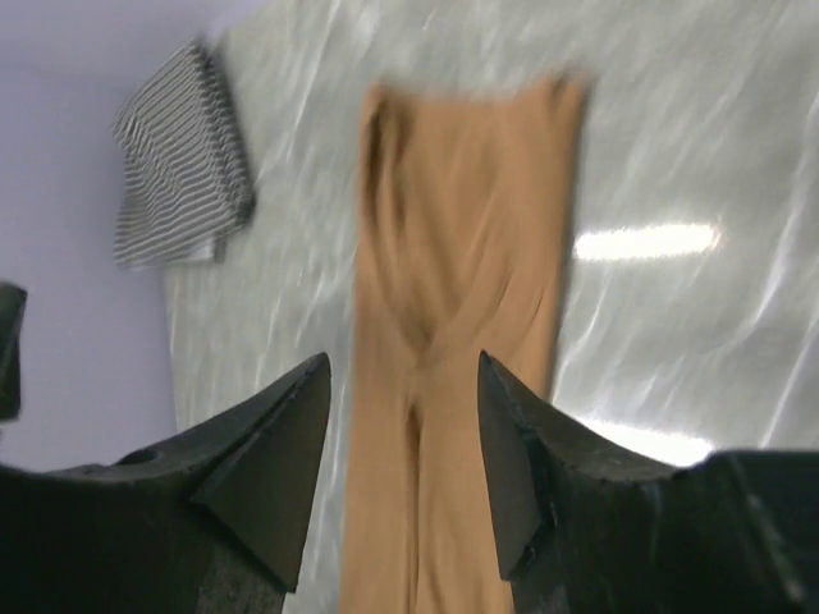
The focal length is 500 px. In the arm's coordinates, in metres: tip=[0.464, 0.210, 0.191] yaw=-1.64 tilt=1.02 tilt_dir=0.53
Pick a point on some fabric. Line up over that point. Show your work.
Fabric: pixel (467, 179)
Going straight down, the gripper lands at: (630, 316)
Error right in the image ≈ -0.105 m
Error up in the image ≈ 0.084 m
Image right, in the arm's axes = (cos(yaw), sin(yaw)) = (cos(-1.64), sin(-1.64)) = (-0.069, -0.998)
Image up, in the arm's axes = (-sin(yaw), cos(yaw)) = (0.998, -0.069)
Move = error right × image right + error up × image up = -0.105 × (-0.069, -0.998) + 0.084 × (0.998, -0.069) = (0.091, 0.099) m
Goal = tip + move = (0.464, 0.210) + (0.091, 0.099) = (0.555, 0.309) m
Length of the move = √(0.091² + 0.099²) = 0.134 m
Lined up before moving (within 0.02 m)? 0.134 ≥ 0.02, so no
